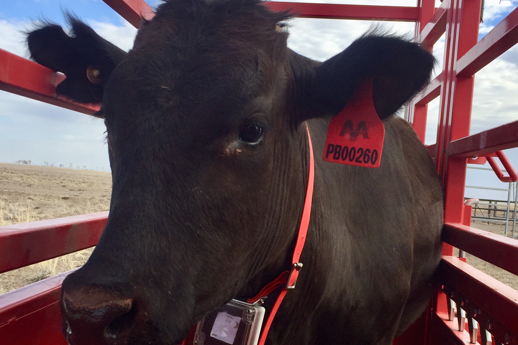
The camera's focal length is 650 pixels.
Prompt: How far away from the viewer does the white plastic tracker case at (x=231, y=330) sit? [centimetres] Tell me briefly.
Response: Estimated at 74.7 centimeters.

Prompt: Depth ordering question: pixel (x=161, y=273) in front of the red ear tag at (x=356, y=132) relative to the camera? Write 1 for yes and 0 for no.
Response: 1

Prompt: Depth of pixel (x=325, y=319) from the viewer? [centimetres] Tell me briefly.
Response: 86.7 centimeters from the camera.

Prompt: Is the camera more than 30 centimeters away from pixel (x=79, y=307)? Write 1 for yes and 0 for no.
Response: 1

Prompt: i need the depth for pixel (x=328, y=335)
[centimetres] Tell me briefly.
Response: The camera is 87.8 centimeters from pixel (x=328, y=335).

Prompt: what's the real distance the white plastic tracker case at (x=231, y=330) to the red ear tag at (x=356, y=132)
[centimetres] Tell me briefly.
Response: Best guess: 27.6 centimeters.

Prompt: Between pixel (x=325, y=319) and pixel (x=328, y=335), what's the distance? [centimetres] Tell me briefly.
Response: My estimate is 2.7 centimeters.

